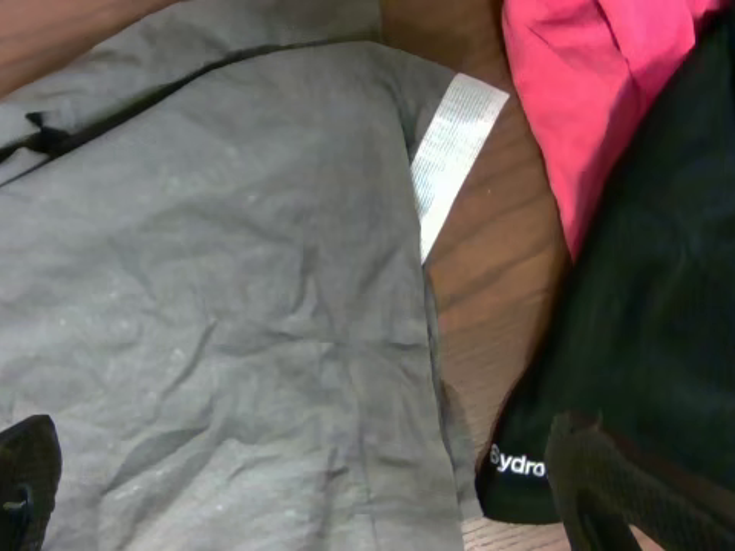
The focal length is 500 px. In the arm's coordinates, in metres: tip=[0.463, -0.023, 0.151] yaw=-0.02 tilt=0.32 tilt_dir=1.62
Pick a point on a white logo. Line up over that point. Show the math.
White logo: pixel (512, 464)
Spot straight below the gripper: (308, 309)
Offset right in the picture ≈ 0.106 m
Offset up in the picture ≈ -0.080 m
Picture right, in the arm's axes = (cos(yaw), sin(yaw)) = (cos(-0.02), sin(-0.02)) = (1.000, -0.020)
Picture up, in the arm's axes = (-sin(yaw), cos(yaw)) = (0.020, 1.000)
Move = offset right * picture right + offset up * picture up = 0.106 * (1.000, -0.020) + (-0.080) * (0.020, 1.000) = (0.104, -0.082) m
Target = tip + move = (0.463, -0.023) + (0.104, -0.082) = (0.567, -0.105) m
Distance to move = sqrt(0.104^2 + (-0.082)^2) = 0.132 m
Lined up to begin with (within 0.02 m)? 0.132 >= 0.02, so no
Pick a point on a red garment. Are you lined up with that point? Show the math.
Red garment: pixel (597, 51)
Spot straight below the gripper: (308, 309)
Offset right in the picture ≈ 0.133 m
Offset up in the picture ≈ 0.124 m
Picture right, in the arm's axes = (cos(yaw), sin(yaw)) = (cos(-0.02), sin(-0.02)) = (1.000, -0.020)
Picture up, in the arm's axes = (-sin(yaw), cos(yaw)) = (0.020, 1.000)
Move = offset right * picture right + offset up * picture up = 0.133 * (1.000, -0.020) + 0.124 * (0.020, 1.000) = (0.135, 0.121) m
Target = tip + move = (0.463, -0.023) + (0.135, 0.121) = (0.598, 0.098) m
Distance to move = sqrt(0.135^2 + 0.121^2) = 0.181 m
Lined up (within 0.02 m)? 0.181 >= 0.02, so no
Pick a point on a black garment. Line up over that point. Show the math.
Black garment: pixel (651, 361)
Spot straight below the gripper: (308, 309)
Offset right in the picture ≈ 0.167 m
Offset up in the picture ≈ -0.022 m
Picture right, in the arm's axes = (cos(yaw), sin(yaw)) = (cos(-0.02), sin(-0.02)) = (1.000, -0.020)
Picture up, in the arm's axes = (-sin(yaw), cos(yaw)) = (0.020, 1.000)
Move = offset right * picture right + offset up * picture up = 0.167 * (1.000, -0.020) + (-0.022) * (0.020, 1.000) = (0.167, -0.025) m
Target = tip + move = (0.463, -0.023) + (0.167, -0.025) = (0.630, -0.048) m
Distance to move = sqrt(0.167^2 + (-0.025)^2) = 0.169 m
Lined up to begin with (within 0.02 m)? 0.169 >= 0.02, so no
